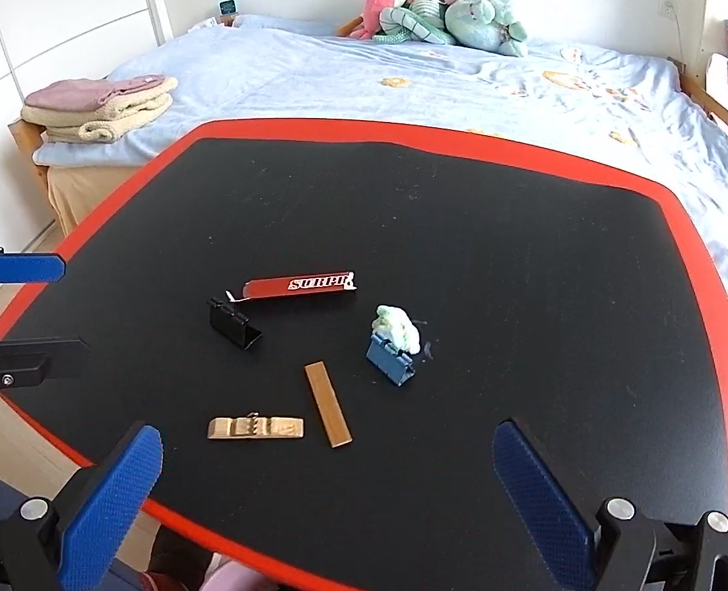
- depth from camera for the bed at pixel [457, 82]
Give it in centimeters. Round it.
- Approx. 85 cm
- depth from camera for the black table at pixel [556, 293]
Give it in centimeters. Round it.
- Approx. 30 cm
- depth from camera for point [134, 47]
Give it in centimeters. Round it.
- Approx. 143 cm
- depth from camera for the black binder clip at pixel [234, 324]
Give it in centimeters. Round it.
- Approx. 27 cm
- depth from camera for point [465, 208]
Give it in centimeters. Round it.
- Approx. 38 cm
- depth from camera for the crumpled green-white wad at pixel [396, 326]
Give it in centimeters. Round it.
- Approx. 26 cm
